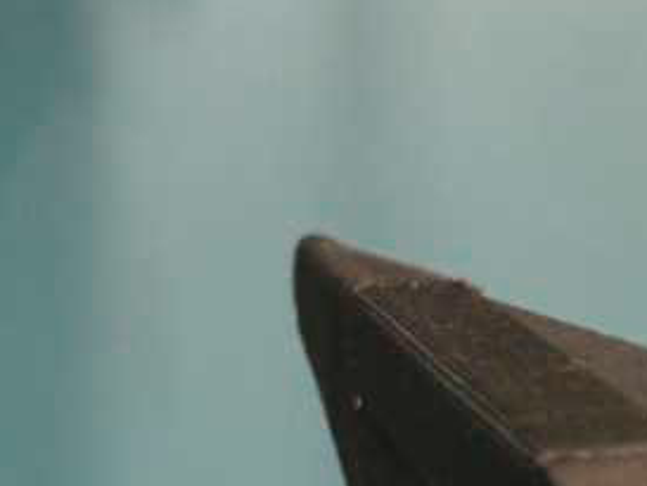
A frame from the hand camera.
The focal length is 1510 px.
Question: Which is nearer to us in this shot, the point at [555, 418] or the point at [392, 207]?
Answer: The point at [555, 418]

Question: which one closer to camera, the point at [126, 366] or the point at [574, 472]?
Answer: The point at [574, 472]

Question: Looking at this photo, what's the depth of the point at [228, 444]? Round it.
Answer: 25cm

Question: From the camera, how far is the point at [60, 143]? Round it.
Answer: 26cm

